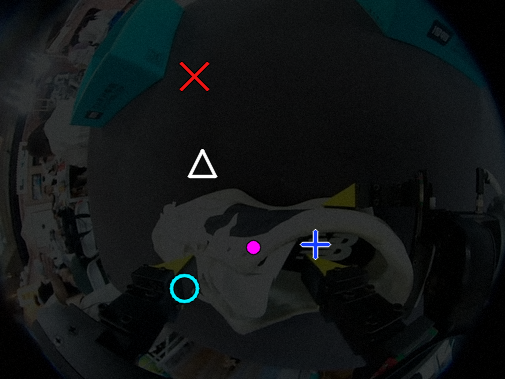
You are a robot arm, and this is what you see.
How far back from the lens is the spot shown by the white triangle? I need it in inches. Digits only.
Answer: 8.8
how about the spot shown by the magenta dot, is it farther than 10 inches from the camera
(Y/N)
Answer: N
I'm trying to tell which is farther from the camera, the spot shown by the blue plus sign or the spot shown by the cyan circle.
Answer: spot shown by the blue plus sign
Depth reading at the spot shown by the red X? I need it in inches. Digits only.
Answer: 8.5
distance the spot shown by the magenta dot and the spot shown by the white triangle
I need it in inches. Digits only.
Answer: 6.1
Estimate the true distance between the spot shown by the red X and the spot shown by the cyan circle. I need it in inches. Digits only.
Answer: 11.4
